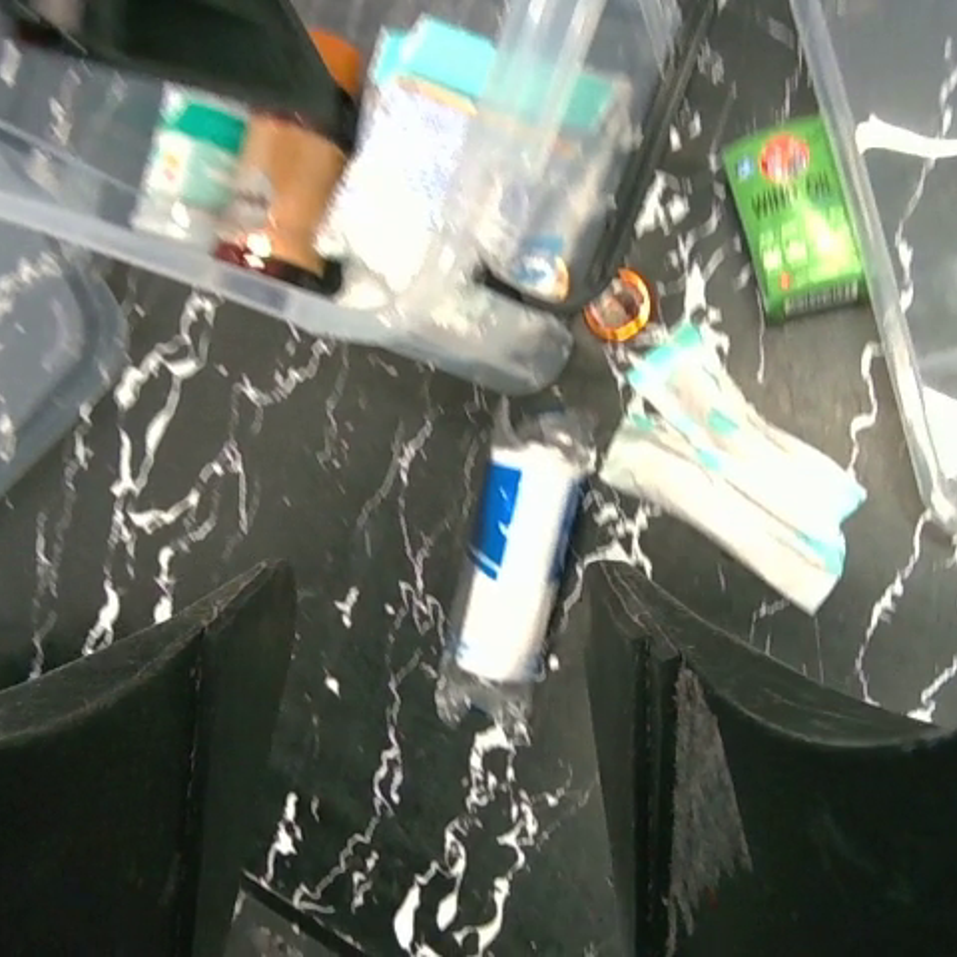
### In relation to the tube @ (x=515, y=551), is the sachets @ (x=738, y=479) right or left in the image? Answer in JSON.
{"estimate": "right"}

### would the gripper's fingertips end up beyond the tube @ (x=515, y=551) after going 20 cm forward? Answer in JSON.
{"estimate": true}

